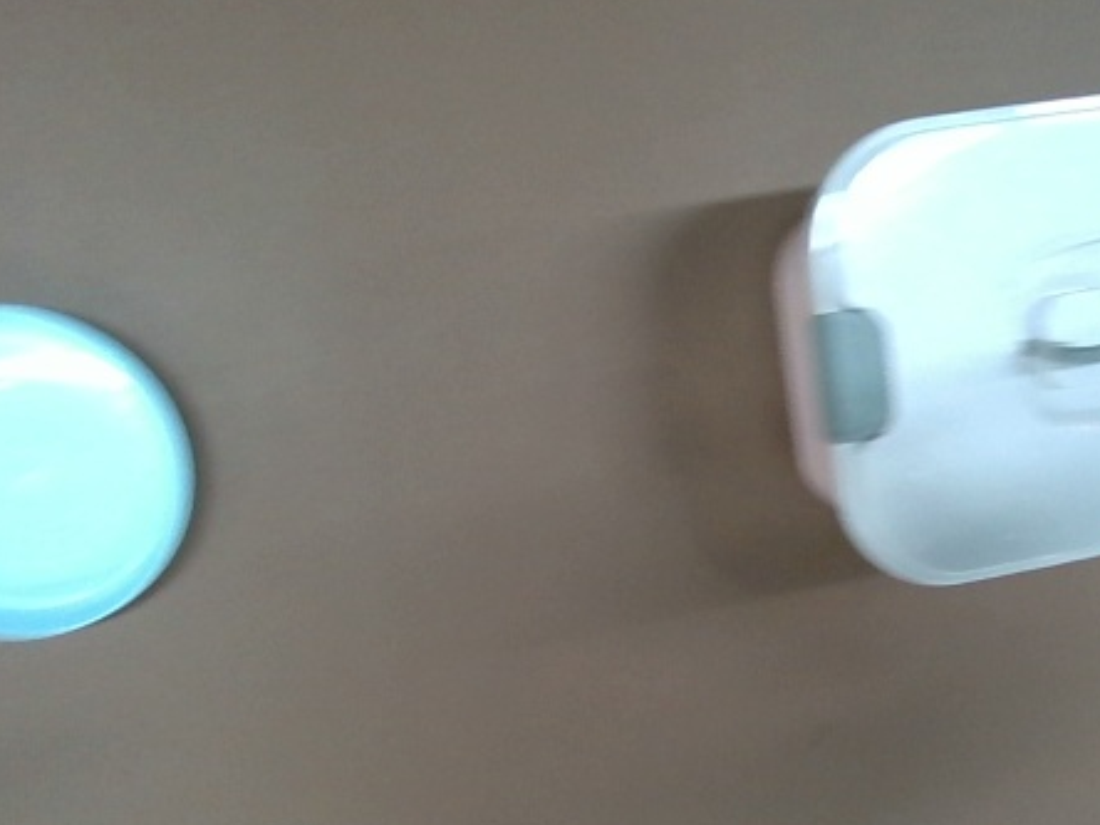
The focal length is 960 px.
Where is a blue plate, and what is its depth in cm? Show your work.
Pixel: (28, 447)
Edges: (29, 308), (29, 637)
Size in the image = 637 − 308 = 329 px
Physical size ≈ 18.5 cm
Depth = focal length × physical size ÷ size in the image = 960 × 18.5 ÷ 329 = 54.0 cm
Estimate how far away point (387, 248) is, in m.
0.56
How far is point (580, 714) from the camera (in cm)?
63.5
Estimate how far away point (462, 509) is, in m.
0.60
